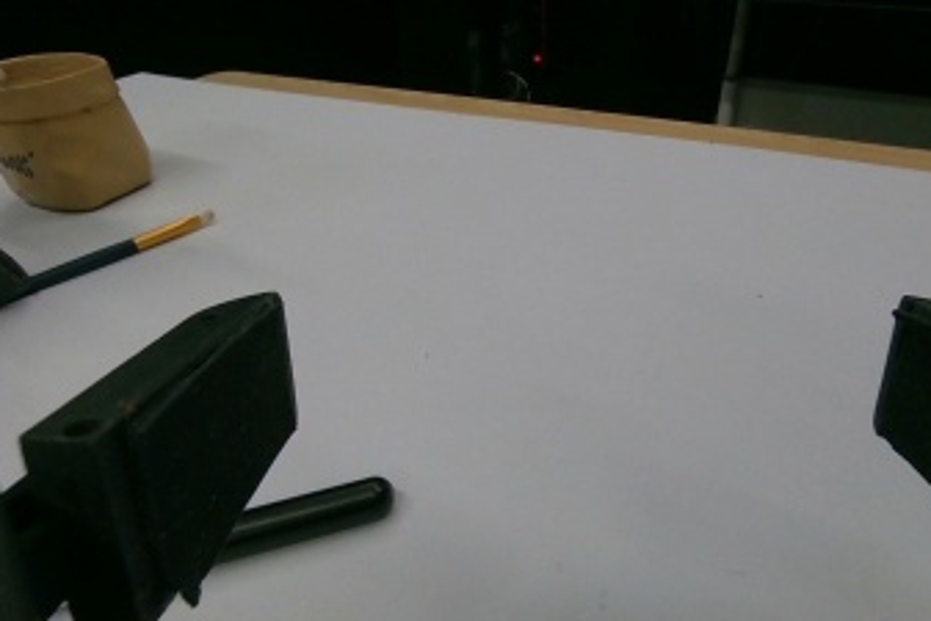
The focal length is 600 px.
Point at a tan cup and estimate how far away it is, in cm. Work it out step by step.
Pixel: (64, 142)
Opposite edges: (24, 56), (95, 208)
Size in pixels = sqrt((95 - 24)^2 + (208 - 56)^2) = 168 px
Physical size: about 10.5 cm
Depth = focal length * physical size / size in pixels = 600 * 10.5 / 168 = 37.5 cm
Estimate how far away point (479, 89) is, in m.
1.79
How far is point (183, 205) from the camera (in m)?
0.37
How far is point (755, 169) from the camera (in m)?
0.37
